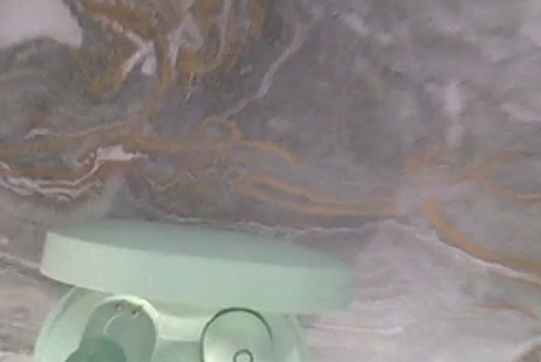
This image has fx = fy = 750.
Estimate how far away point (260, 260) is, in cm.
12.6
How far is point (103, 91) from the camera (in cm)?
17.2
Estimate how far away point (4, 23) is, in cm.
16.7
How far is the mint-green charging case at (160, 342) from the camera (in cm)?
16.1
